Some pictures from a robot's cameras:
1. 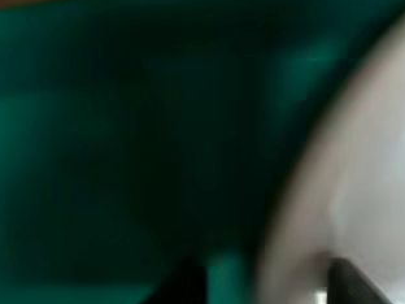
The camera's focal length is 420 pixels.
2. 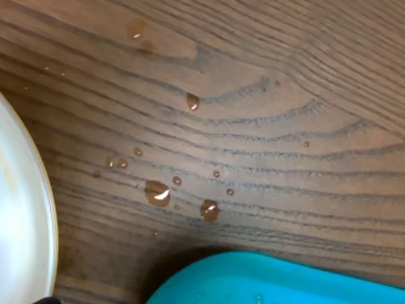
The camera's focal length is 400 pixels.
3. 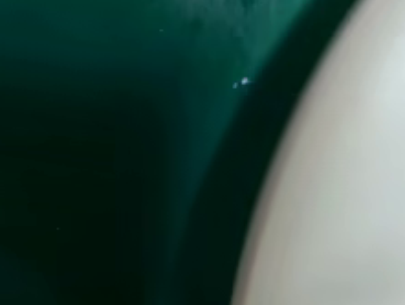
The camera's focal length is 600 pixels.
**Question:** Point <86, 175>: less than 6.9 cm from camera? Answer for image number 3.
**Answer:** No.

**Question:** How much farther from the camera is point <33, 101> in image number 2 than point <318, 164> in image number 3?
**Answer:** 9.1 cm.

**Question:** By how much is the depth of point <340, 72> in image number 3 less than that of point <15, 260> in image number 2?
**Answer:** 7.9 cm.

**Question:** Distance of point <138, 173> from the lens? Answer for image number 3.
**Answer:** About 9.3 cm.

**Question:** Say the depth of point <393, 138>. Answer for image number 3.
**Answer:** About 9.3 cm.

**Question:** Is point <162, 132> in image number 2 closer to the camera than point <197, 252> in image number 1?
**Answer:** No.

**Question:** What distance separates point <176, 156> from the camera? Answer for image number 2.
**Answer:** About 19.5 cm.

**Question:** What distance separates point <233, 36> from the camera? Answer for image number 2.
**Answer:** About 20.3 cm.

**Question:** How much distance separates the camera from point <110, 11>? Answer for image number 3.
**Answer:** About 8.9 cm.

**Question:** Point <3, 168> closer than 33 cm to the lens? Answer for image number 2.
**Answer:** Yes.

